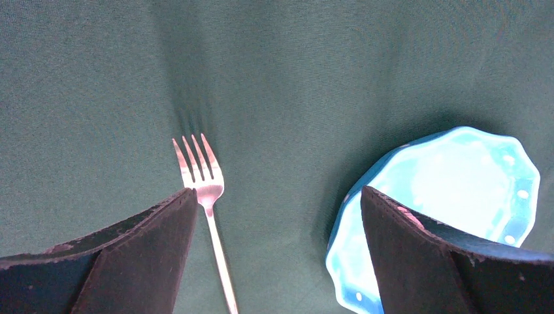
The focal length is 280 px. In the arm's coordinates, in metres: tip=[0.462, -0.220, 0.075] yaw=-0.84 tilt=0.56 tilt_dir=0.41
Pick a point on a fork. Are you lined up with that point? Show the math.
Fork: pixel (204, 181)
Where the gripper would land: (263, 157)
Offset right in the image ≈ -0.042 m
Offset up in the image ≈ -0.015 m
Image right, in the arm's axes = (cos(yaw), sin(yaw)) = (cos(-0.84), sin(-0.84)) = (0.667, -0.745)
Image up, in the arm's axes = (-sin(yaw), cos(yaw)) = (0.745, 0.667)
Move = offset right · image right + offset up · image up = -0.042 · (0.667, -0.745) + (-0.015) · (0.745, 0.667) = (-0.039, 0.021) m
Target = tip + move = (0.462, -0.220) + (-0.039, 0.021) = (0.423, -0.199) m
Distance to move = √((-0.039)² + 0.021²) = 0.044 m
Lined up (within 0.02 m)? 0.044 ≥ 0.02, so no
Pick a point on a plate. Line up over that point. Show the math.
Plate: pixel (464, 168)
Where the gripper would land: (263, 157)
Offset right in the image ≈ 0.168 m
Offset up in the image ≈ -0.021 m
Image right, in the arm's axes = (cos(yaw), sin(yaw)) = (cos(-0.84), sin(-0.84)) = (0.667, -0.745)
Image up, in the arm's axes = (-sin(yaw), cos(yaw)) = (0.745, 0.667)
Move = offset right · image right + offset up · image up = 0.168 · (0.667, -0.745) + (-0.021) · (0.745, 0.667) = (0.096, -0.139) m
Target = tip + move = (0.462, -0.220) + (0.096, -0.139) = (0.558, -0.359) m
Distance to move = √(0.096² + (-0.139)²) = 0.169 m
Lined up before moving (within 0.02 m)? 0.169 ≥ 0.02, so no
